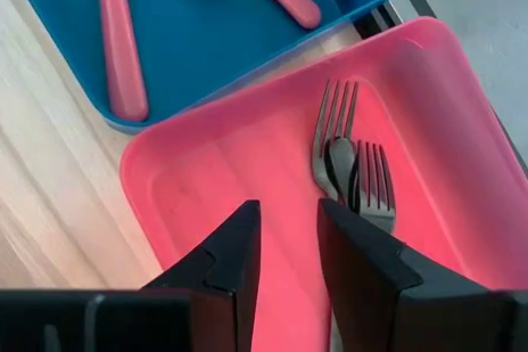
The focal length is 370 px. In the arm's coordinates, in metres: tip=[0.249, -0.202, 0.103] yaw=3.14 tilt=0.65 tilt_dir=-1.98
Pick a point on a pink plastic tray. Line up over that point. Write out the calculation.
Pink plastic tray: pixel (443, 113)
Where the gripper would land: (222, 224)
Error right in the picture ≈ 0.127 m
Error up in the picture ≈ 0.065 m
Picture right, in the arm's axes = (cos(yaw), sin(yaw)) = (cos(3.14), sin(3.14)) = (-1.000, 0.002)
Picture up, in the arm's axes = (-sin(yaw), cos(yaw)) = (-0.002, -1.000)
Move = error right * picture right + error up * picture up = 0.127 * (-1.000, 0.002) + 0.065 * (-0.002, -1.000) = (-0.127, -0.065) m
Goal = tip + move = (0.249, -0.202) + (-0.127, -0.065) = (0.122, -0.267) m
Length of the move = sqrt((-0.127)^2 + (-0.065)^2) = 0.143 m
Already lined up (within 0.02 m)? 0.143 >= 0.02, so no
